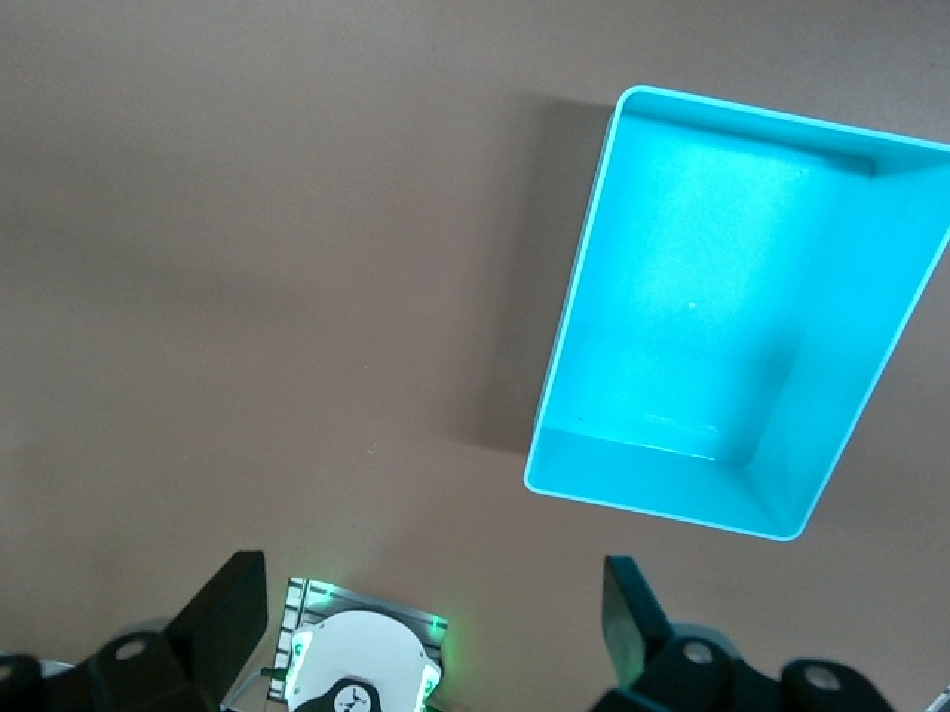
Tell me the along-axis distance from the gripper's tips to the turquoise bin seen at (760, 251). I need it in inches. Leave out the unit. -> 13.7
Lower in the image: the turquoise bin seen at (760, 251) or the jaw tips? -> the jaw tips
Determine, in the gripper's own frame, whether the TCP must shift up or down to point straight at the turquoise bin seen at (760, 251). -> up
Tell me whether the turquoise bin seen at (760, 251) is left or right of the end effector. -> right
